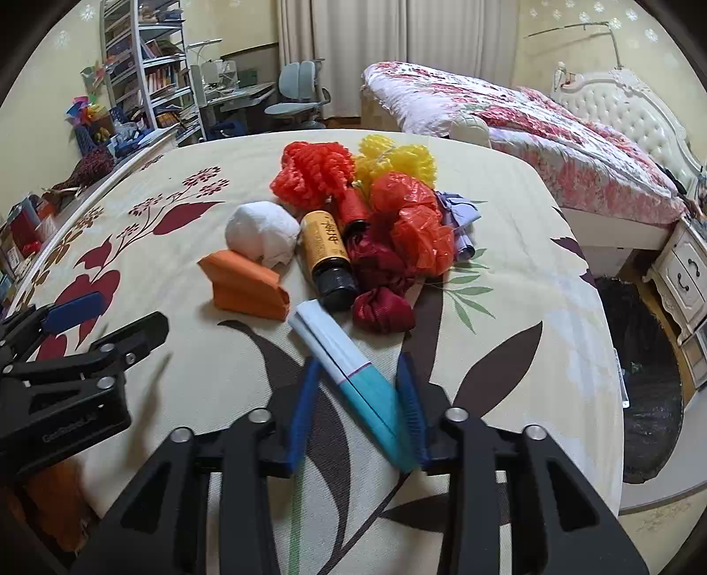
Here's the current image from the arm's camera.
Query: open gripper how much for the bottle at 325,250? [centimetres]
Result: approx. 2.3 cm
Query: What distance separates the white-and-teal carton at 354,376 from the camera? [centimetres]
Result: approx. 11.4 cm
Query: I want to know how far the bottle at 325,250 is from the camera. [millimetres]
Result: approx. 145 mm
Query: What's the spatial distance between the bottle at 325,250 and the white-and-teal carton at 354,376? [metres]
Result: approx. 0.069 m
